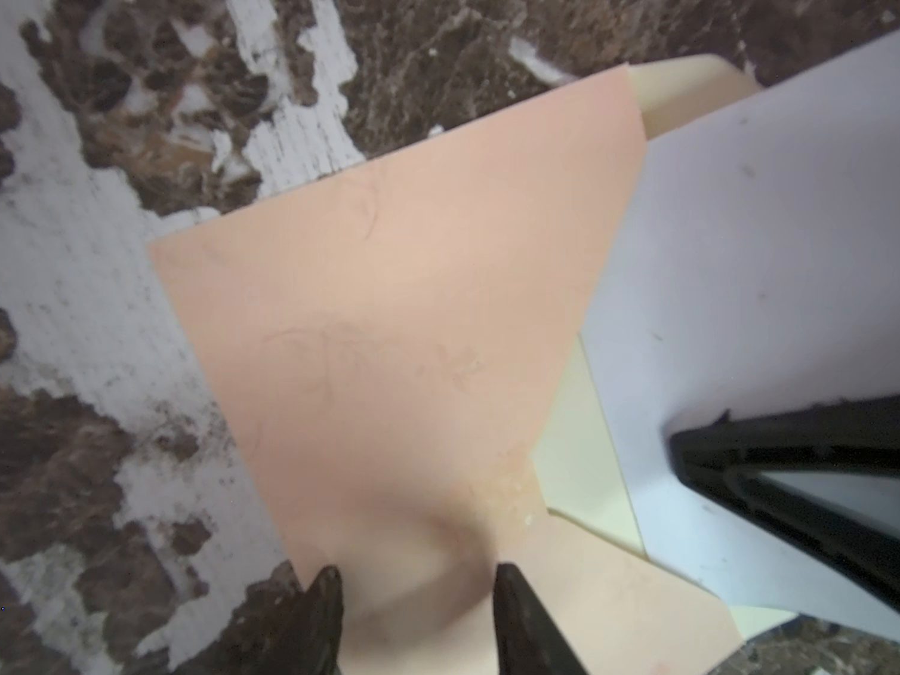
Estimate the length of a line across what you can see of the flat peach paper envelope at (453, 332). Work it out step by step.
Real span ≈ 12.2 cm
Edges: (386, 156), (565, 628)
Apparent span = √((565 - 386)² + (628 - 156)²) = 505 px
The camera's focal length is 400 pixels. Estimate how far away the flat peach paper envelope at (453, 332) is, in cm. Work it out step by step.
Depth = focal length × real span / apparent span = 400 × 12.2 / 505 = 9.7 cm
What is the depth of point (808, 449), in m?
0.081
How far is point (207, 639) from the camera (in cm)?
9.3
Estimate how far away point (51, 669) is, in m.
0.087
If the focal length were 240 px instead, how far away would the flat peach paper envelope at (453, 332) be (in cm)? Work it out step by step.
Depth = focal length × real span / apparent span = 240 × 12.2 / 505 = 5.8 cm
